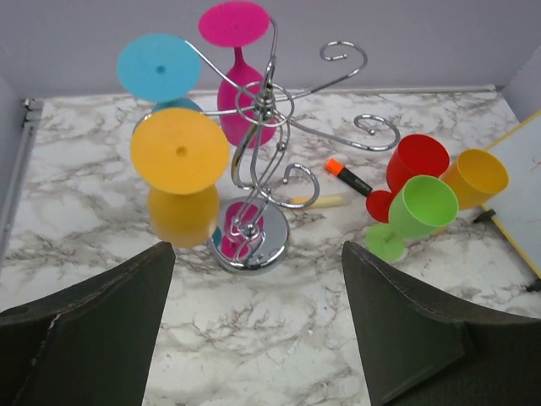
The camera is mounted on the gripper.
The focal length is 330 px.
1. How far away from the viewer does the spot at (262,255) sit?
~22.1 inches.
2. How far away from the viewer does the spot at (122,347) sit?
~3.8 inches.
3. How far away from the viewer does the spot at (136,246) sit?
~22.3 inches.
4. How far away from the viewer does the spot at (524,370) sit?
~1.9 inches.
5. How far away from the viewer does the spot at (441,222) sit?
~19.0 inches.
